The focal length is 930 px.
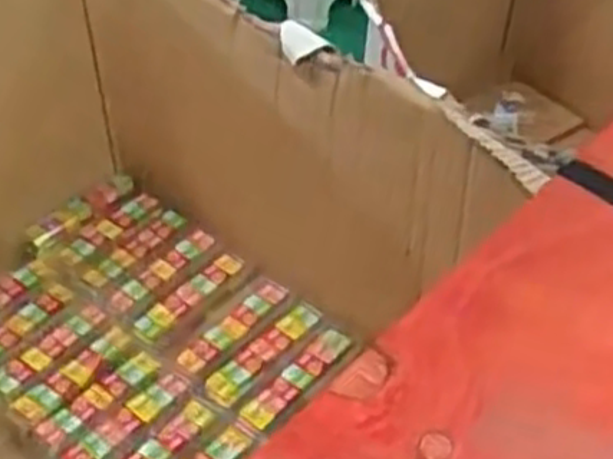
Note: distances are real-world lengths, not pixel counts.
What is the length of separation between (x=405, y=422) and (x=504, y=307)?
0.081 metres

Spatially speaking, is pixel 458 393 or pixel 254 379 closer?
pixel 458 393

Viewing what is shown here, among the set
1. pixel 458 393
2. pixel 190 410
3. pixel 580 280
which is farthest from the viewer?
pixel 190 410

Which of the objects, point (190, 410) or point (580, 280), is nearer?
point (580, 280)

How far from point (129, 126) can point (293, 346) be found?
0.279 meters

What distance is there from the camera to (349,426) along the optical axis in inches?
14.35

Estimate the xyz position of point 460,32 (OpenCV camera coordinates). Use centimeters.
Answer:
(24.1, -30.9, 151.1)

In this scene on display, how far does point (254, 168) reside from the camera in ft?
2.785

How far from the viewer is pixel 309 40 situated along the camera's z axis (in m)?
0.709

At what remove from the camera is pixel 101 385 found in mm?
785

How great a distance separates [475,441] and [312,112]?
16.91 inches

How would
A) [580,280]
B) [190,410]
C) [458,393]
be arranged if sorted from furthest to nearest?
[190,410] → [580,280] → [458,393]

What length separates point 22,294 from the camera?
0.859 metres

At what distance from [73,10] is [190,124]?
143 millimetres

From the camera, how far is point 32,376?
79.0 centimetres

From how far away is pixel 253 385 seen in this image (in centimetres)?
78.8

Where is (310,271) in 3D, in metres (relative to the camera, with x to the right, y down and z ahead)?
(0.004, 0.040, 0.872)

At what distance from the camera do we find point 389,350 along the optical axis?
39.2 centimetres

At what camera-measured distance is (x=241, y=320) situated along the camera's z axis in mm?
840

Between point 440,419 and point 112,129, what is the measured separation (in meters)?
0.634

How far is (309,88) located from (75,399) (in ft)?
1.067

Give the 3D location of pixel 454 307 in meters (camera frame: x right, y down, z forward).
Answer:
(0.065, 0.035, 0.414)
